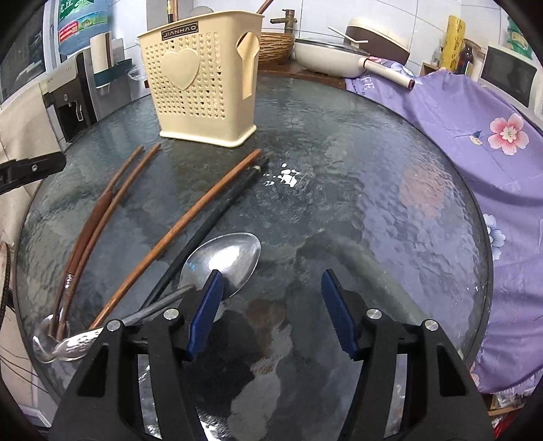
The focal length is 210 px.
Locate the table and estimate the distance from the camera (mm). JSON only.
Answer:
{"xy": [373, 189], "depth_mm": 195}

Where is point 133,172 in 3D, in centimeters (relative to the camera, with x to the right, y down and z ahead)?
(-15.0, -5.0, 18.7)

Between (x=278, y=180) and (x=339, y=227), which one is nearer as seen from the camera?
(x=339, y=227)

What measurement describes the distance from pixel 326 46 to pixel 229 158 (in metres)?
0.596

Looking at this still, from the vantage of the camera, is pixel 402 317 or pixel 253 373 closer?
pixel 253 373

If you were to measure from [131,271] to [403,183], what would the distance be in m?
0.283

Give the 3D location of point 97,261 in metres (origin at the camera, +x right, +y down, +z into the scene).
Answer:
(-0.144, 0.035, 0.126)

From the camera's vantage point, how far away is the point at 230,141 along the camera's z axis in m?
0.228

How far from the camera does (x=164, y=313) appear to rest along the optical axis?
0.232ft

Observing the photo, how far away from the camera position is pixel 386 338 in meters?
0.058

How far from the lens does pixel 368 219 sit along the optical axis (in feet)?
0.556

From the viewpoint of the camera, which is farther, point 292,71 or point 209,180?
point 292,71

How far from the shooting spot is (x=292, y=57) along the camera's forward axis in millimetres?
706

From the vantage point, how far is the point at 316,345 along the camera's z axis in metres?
0.105

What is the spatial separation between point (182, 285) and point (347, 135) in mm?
279

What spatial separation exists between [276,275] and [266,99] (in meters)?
0.348

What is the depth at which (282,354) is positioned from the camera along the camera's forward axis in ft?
0.332

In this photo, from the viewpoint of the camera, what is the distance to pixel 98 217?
0.468 feet
